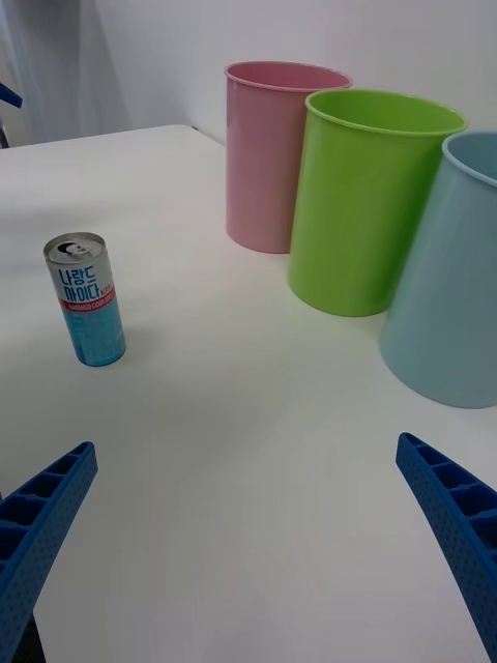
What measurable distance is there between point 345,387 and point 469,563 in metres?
0.335

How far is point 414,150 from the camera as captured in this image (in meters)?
0.371

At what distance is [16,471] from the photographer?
1.099ft

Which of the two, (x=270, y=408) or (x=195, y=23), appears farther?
(x=195, y=23)

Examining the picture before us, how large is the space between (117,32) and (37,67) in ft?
3.165

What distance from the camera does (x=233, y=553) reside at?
0.981 ft

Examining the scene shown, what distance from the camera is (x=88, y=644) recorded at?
0.254 meters

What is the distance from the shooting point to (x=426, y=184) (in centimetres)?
40.2

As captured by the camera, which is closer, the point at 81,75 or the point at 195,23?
the point at 195,23

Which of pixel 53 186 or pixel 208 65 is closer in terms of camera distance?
pixel 53 186

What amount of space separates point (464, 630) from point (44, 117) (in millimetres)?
2560

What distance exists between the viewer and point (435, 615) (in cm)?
27.7

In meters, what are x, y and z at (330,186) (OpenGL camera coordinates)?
(0.089, 0.152, -0.418)

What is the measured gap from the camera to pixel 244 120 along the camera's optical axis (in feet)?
1.644

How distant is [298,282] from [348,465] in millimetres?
247

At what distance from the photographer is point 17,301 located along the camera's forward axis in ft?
1.619

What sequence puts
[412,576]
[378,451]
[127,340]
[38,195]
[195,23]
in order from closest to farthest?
1. [412,576]
2. [378,451]
3. [127,340]
4. [38,195]
5. [195,23]

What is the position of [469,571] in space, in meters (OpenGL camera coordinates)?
(0.052, -0.054, -0.092)

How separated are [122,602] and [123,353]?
236 mm

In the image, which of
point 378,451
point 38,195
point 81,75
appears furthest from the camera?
point 81,75

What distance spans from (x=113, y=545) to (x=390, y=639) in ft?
0.661

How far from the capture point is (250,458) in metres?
0.357

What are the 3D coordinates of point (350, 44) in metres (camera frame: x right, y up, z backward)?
(0.163, 0.445, -0.616)
